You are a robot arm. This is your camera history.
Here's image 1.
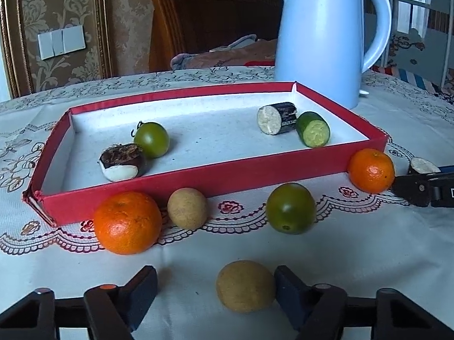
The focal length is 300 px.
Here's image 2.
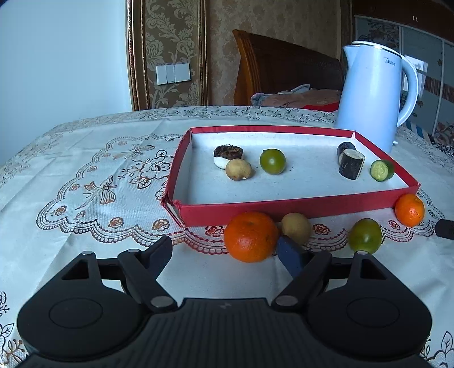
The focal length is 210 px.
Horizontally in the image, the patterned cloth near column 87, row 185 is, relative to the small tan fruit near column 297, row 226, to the left.
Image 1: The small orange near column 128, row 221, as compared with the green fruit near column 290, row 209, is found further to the left in the image.
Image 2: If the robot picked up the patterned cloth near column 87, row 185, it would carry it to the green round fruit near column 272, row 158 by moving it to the right in the frame.
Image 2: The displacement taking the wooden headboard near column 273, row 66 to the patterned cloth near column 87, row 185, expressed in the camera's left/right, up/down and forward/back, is 51.2cm to the left, 79.4cm down and 93.1cm back.
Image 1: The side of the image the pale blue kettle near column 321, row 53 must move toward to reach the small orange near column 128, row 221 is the left.
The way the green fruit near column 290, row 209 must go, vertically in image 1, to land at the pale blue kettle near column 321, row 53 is up.
